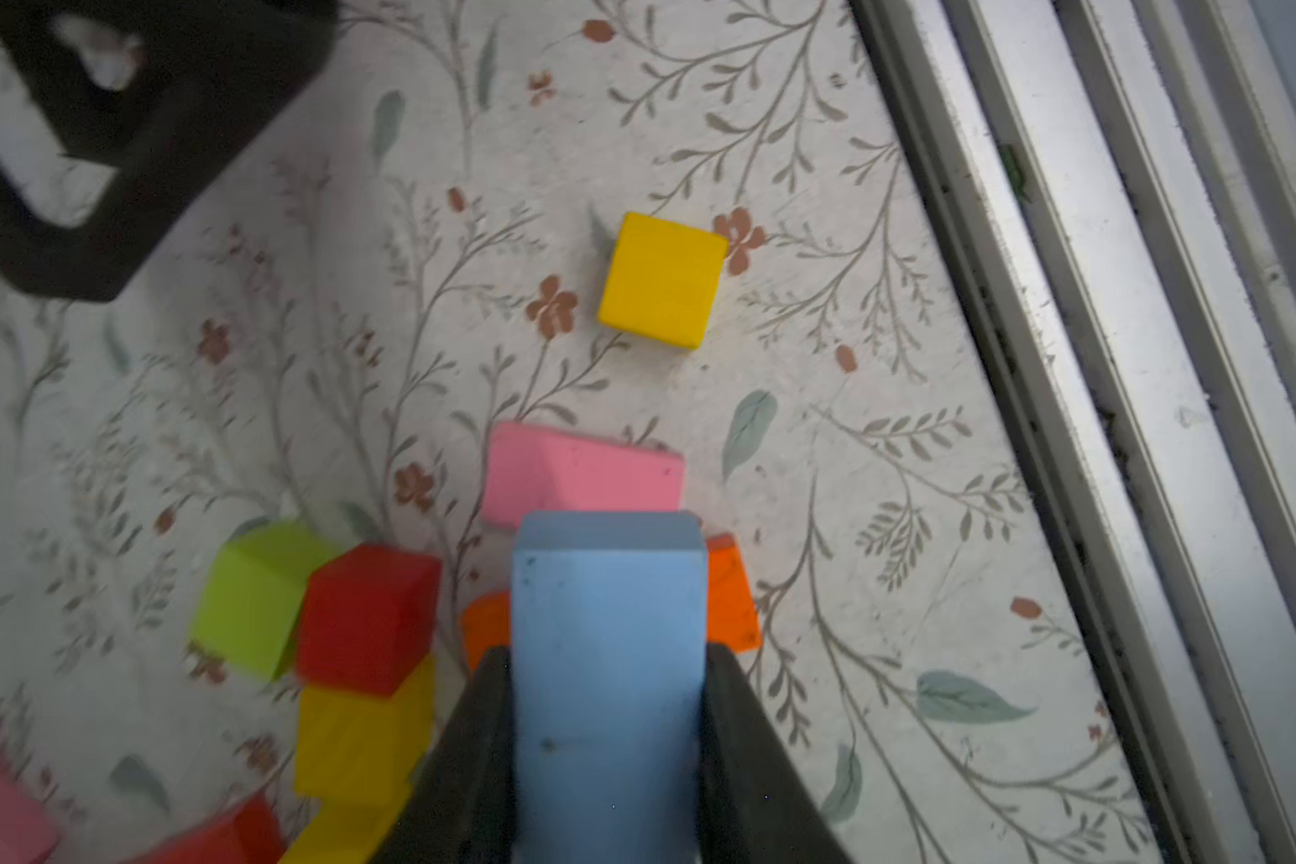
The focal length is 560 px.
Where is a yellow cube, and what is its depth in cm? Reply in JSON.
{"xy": [668, 260], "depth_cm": 15.8}
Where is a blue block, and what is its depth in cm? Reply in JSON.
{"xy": [612, 575], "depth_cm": 7.7}
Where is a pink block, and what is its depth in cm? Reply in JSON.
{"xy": [551, 470], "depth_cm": 16.8}
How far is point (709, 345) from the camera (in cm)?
18.0
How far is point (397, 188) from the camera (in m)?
0.188
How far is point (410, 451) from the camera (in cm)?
18.5
